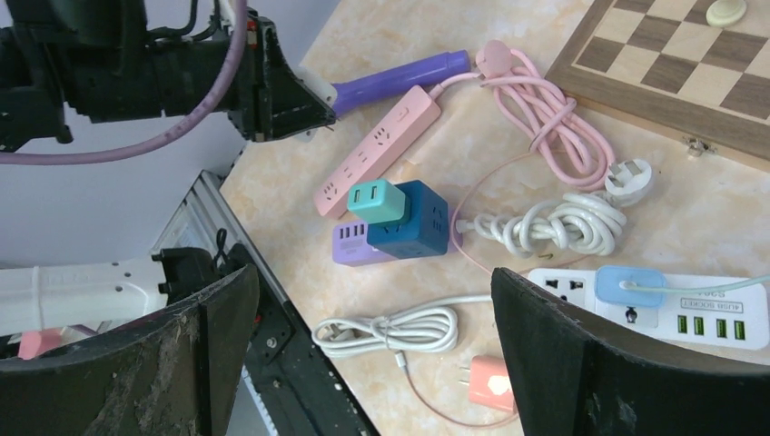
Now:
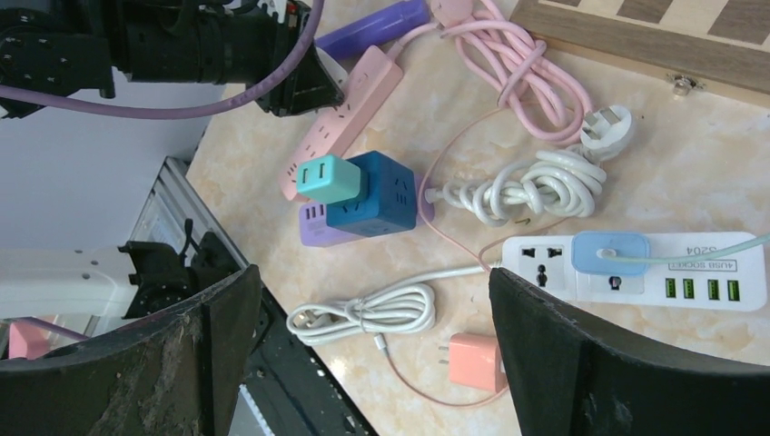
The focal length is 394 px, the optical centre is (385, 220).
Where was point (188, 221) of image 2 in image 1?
[221, 231]
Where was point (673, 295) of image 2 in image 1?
[684, 331]
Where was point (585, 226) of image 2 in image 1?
[604, 264]
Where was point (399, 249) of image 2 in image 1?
[426, 273]
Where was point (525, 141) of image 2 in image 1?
[551, 184]
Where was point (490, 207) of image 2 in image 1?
[519, 240]
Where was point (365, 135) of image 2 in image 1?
[400, 166]
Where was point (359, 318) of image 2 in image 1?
[384, 334]
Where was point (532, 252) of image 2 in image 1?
[555, 284]
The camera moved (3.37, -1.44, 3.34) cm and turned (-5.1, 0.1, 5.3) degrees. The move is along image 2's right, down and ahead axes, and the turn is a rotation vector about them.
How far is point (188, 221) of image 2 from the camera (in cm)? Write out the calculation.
Match in image 1: (221, 231)
Lens distortion: small
Without the rotation = (221, 231) rotated by (5.1, -0.1, -5.3) degrees = (220, 211)
Parallax in x = 220 - 188 = 32 px
Pixels from centre = 220 - 385 = -165 px
Depth = (focal length · move right - pixels from centre · move ahead) / parallax = (394 · 3.37 - (-165) · 3.34) / 32 = (1327.78 - (-551.1)) / 32 = 1878.88 / 32 = 58.7 cm
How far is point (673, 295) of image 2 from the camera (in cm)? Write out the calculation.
Match in image 1: (684, 331)
Lens distortion: small
Without the rotation = (684, 331) rotated by (5.1, -0.1, -5.3) degrees = (685, 267)
Parallax in y = 267 - 295 = -28 px
Pixels from centre = 267 - 220 = 47 px
Depth = (focal length · move down - pixels from centre · move ahead) / parallax = (394 · (-1.44) - 47 · 3.34) / (-28) = (-567.36 - 156.98) / (-28) = -724.34 / (-28) = 25.9 cm
